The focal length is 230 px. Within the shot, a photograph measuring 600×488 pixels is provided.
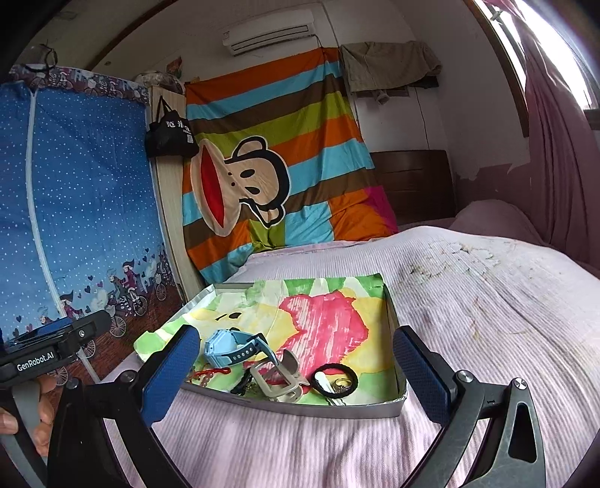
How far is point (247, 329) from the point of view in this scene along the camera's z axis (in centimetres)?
36.3

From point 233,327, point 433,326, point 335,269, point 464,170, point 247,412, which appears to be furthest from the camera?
point 464,170

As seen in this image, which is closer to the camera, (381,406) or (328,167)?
(381,406)

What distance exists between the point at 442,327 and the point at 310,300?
22.6 cm

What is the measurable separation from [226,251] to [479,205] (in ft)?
4.77

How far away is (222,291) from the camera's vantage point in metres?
0.47

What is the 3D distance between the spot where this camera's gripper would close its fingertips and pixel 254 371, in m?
0.14

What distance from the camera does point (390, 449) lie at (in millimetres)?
140

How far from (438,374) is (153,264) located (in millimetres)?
1227

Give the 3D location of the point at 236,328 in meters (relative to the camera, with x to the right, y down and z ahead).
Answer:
(-0.100, 0.111, 0.367)

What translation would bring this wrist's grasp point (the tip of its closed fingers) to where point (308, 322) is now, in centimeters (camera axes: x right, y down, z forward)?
(1.8, 6.1, 23.4)

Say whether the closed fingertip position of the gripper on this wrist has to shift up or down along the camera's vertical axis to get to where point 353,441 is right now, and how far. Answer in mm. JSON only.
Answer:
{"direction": "down", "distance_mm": 128}

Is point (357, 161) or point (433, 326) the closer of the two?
point (433, 326)

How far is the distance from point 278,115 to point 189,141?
0.68 metres

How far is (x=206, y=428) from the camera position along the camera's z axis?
190mm

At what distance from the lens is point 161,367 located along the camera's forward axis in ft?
0.23

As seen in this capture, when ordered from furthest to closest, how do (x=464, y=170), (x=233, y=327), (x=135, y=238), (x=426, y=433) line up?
(x=464, y=170)
(x=135, y=238)
(x=233, y=327)
(x=426, y=433)

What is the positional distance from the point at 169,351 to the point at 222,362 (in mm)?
202

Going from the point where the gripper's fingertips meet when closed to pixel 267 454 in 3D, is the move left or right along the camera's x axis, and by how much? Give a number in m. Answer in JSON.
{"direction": "left", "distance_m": 0.029}

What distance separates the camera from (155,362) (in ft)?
0.24

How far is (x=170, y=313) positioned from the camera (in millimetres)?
1125

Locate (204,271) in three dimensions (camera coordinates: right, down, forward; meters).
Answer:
(-0.596, 0.062, 1.418)

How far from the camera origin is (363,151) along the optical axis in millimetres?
1418

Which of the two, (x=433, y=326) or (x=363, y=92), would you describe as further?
(x=363, y=92)

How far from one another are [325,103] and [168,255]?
1475 mm

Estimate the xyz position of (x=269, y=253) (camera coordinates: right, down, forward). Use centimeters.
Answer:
(-14.2, -4.2, 124.7)

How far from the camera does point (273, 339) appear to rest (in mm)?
333
